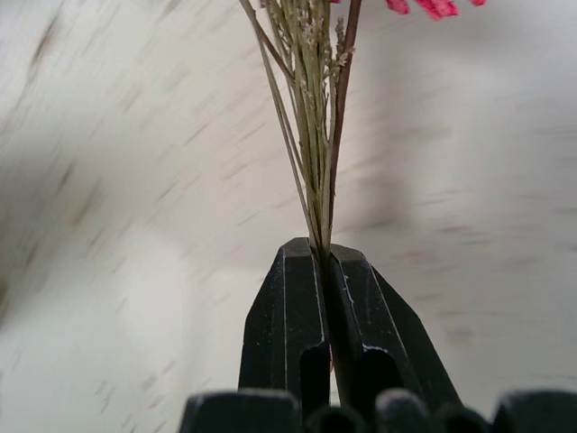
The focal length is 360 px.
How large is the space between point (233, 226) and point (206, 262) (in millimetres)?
18

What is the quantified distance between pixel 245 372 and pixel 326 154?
5.1 centimetres

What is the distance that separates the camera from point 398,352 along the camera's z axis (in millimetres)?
62

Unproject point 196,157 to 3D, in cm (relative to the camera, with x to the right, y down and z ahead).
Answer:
(-3.8, -2.5, 15.3)

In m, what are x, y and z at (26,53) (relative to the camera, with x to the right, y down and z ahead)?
(-0.118, -0.075, 0.162)

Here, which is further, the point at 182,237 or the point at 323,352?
the point at 182,237

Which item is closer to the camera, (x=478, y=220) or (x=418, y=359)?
(x=418, y=359)

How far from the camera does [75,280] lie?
0.150 m

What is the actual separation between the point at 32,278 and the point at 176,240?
0.066 metres

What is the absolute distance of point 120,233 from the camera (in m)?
0.151

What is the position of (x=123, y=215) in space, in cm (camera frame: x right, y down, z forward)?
(-6.9, 0.0, 15.2)

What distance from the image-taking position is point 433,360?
62 millimetres

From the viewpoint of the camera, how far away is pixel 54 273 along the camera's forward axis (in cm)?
15.2

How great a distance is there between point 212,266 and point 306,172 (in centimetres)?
7.6

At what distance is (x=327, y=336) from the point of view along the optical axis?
0.062m

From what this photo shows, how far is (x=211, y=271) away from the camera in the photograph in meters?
0.146

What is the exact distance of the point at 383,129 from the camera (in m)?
0.147

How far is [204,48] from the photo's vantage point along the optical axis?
157 millimetres

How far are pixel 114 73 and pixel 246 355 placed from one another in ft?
0.488

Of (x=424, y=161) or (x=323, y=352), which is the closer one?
(x=323, y=352)
